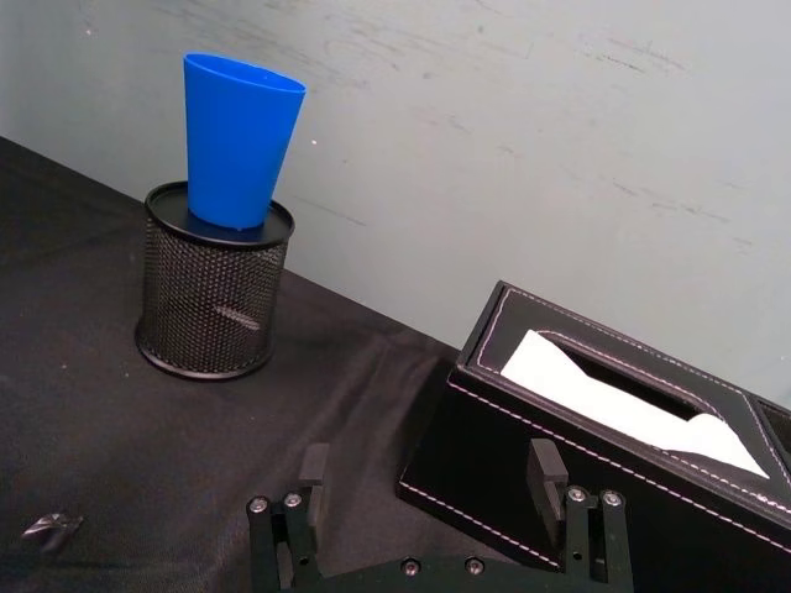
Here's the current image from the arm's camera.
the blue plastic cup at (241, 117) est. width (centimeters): 5.0
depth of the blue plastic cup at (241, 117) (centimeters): 24.0
